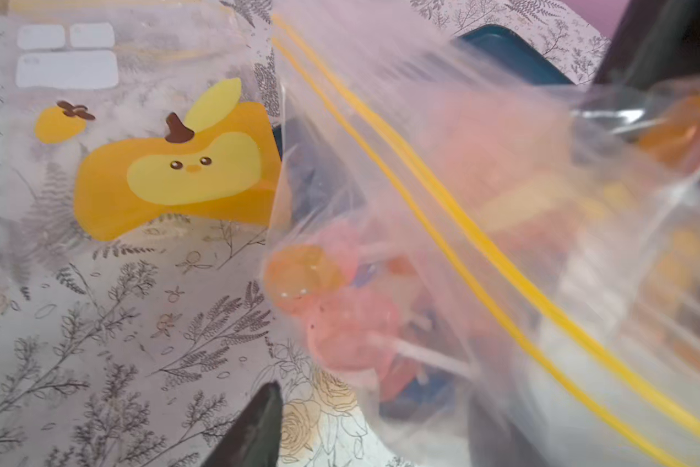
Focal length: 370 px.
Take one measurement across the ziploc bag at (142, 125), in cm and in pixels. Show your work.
Physical span: about 19.2 cm
Opposite edges: (4, 124), (270, 126)
Apparent span = sqrt((270 - 4)^2 + (126 - 124)^2) = 266 px
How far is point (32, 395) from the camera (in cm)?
19.9
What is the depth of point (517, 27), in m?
0.500
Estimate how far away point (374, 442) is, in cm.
22.4
